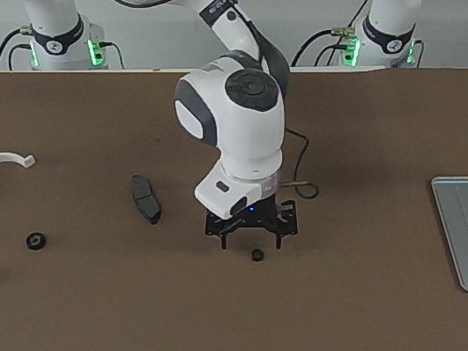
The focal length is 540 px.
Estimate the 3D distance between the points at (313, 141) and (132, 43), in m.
1.058
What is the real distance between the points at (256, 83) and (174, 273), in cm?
41.3
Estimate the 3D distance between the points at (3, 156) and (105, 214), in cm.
25.1
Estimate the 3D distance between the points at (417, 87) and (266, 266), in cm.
56.8
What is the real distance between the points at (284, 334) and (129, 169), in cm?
44.1
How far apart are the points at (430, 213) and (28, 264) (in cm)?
74.3
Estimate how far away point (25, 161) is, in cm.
107.4
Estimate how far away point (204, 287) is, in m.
0.935
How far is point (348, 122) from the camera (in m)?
1.167
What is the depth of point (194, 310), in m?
0.909
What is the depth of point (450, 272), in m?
0.955
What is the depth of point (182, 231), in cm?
99.7
